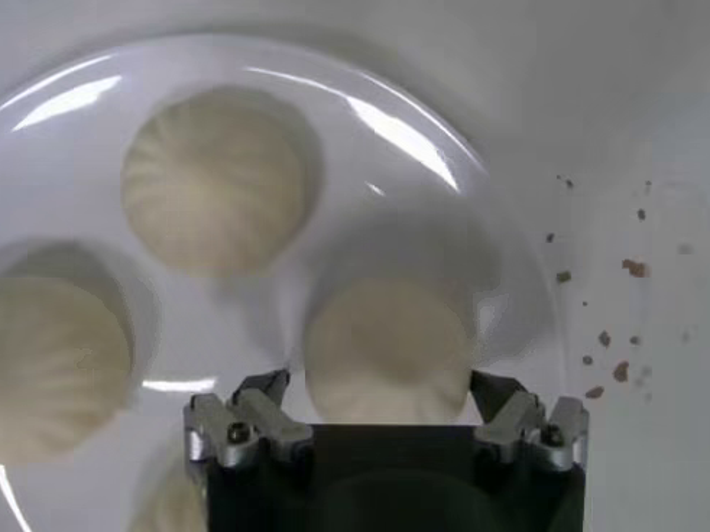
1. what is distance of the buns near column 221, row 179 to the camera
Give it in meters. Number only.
0.208
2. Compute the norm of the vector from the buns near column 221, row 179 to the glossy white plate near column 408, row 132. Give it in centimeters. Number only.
8.9
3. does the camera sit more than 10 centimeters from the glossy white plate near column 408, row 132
Yes.
